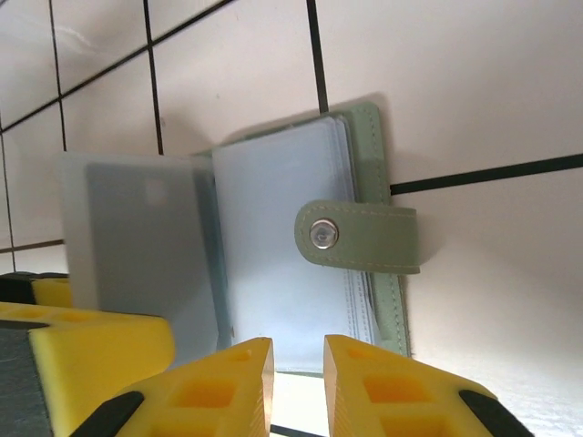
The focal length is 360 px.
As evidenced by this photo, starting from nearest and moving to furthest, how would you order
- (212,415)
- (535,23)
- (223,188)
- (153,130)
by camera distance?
(212,415), (535,23), (223,188), (153,130)

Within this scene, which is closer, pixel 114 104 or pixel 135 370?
pixel 135 370

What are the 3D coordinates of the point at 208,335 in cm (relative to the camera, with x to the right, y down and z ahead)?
(-3.5, 4.8, 15.1)

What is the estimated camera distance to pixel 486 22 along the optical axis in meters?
0.11

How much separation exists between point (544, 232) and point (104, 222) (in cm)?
14.0

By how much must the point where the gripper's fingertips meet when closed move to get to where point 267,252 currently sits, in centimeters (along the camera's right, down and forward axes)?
(-1.2, -2.2, 5.4)

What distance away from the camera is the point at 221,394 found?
0.07m

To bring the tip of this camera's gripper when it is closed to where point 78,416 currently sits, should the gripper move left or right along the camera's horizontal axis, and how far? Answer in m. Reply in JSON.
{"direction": "left", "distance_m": 0.057}

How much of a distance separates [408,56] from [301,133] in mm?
46

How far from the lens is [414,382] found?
6.9 cm

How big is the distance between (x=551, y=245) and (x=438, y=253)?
32mm

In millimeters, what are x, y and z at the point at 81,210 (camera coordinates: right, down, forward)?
(-68, -4, 116)

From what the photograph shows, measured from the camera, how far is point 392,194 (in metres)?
0.13

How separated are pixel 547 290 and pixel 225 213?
120mm

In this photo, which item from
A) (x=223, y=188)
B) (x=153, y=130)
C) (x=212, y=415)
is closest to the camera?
(x=212, y=415)

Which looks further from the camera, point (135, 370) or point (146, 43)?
point (146, 43)

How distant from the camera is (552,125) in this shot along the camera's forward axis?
105 millimetres

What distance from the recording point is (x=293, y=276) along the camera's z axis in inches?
5.53

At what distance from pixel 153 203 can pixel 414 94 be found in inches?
4.09

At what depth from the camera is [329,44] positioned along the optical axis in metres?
0.14

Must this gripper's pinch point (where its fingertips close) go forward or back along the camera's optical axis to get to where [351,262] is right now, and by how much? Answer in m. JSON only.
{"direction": "forward", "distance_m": 0.024}

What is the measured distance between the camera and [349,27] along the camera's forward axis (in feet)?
0.45

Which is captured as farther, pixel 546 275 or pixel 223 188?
pixel 223 188

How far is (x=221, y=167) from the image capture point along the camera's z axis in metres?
0.16

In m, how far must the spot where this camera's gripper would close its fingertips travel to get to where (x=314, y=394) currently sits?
0.07

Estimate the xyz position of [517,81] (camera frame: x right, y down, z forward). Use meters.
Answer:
(0.069, -0.043, 0.109)

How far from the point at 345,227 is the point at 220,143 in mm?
85
